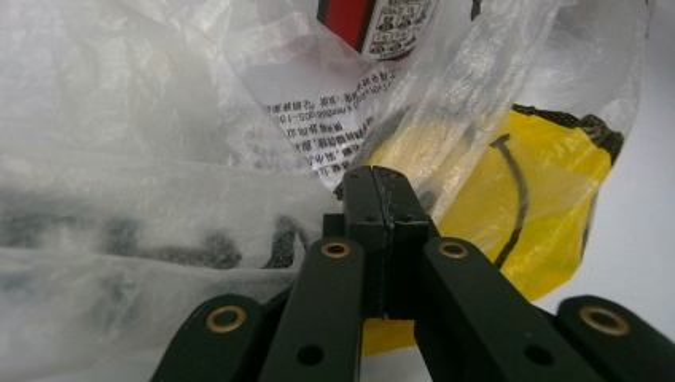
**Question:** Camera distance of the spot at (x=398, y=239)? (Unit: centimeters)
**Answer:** 7.7

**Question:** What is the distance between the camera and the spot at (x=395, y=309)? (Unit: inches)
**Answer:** 3.2

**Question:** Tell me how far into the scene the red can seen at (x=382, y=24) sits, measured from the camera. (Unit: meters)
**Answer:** 0.114

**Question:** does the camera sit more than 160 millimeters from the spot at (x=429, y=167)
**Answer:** No

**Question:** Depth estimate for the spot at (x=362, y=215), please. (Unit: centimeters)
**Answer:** 8.0

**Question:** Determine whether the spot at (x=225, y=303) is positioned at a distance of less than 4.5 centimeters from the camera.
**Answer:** No

